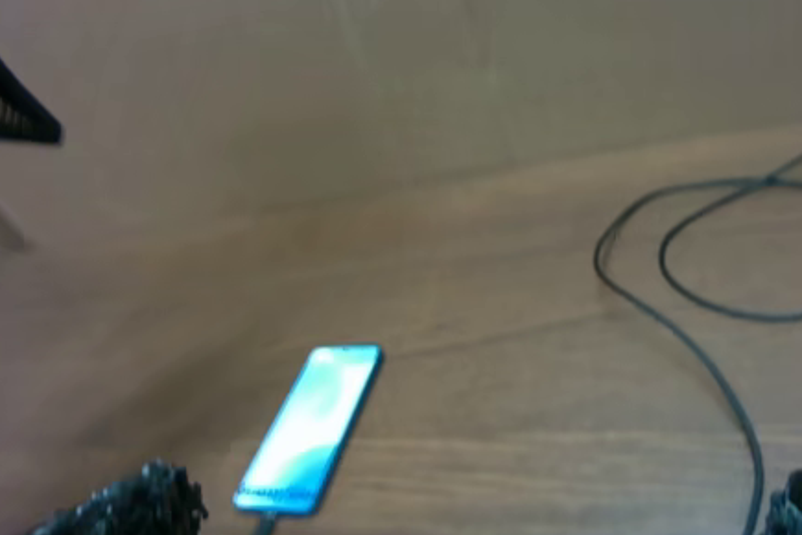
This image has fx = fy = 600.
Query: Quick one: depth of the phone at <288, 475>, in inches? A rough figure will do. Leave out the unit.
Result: 18
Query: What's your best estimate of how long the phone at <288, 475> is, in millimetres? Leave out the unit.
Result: 156
